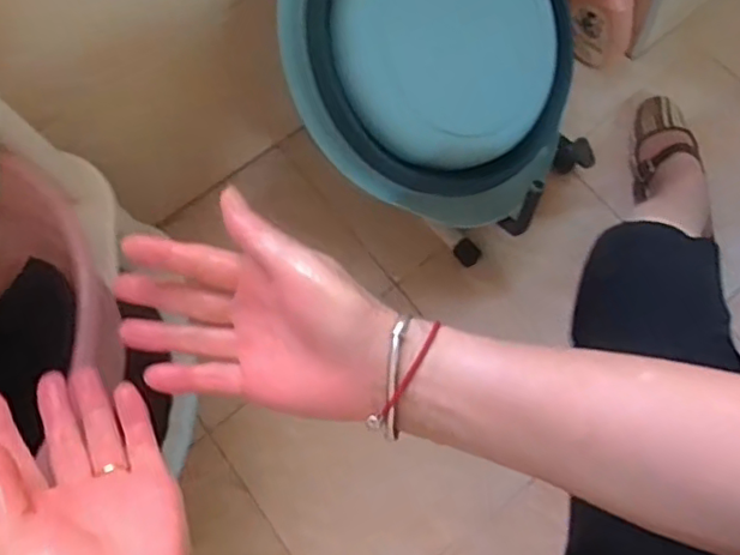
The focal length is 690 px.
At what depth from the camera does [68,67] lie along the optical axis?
0.703m

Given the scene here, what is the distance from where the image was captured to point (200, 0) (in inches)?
28.65

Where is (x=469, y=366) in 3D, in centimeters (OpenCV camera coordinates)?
(4.8, 4.1, 32.7)

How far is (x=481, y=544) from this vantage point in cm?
82.8

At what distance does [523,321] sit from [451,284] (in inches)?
4.28

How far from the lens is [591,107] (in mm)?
961

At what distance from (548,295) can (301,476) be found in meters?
0.384

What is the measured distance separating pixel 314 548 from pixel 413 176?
0.459 metres

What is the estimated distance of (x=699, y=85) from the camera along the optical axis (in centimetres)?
93.8

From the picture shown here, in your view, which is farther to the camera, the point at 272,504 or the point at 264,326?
the point at 272,504

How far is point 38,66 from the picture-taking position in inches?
26.75

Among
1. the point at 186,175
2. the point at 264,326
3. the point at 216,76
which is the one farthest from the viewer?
the point at 186,175

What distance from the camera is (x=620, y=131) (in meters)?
0.960

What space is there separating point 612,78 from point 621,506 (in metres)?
0.837

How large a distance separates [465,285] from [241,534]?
1.340 ft

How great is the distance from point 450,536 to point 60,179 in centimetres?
57.4

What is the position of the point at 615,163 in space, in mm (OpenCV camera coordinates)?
(352, -163, 945)

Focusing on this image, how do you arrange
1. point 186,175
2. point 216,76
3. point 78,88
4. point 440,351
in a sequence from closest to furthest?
point 440,351 < point 78,88 < point 216,76 < point 186,175

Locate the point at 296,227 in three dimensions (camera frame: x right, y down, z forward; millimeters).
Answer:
(-99, -73, 974)

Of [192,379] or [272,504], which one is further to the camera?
[272,504]

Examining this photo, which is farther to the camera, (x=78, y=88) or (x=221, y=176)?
(x=221, y=176)

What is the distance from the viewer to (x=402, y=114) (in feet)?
2.233

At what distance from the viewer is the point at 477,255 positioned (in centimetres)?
93.6
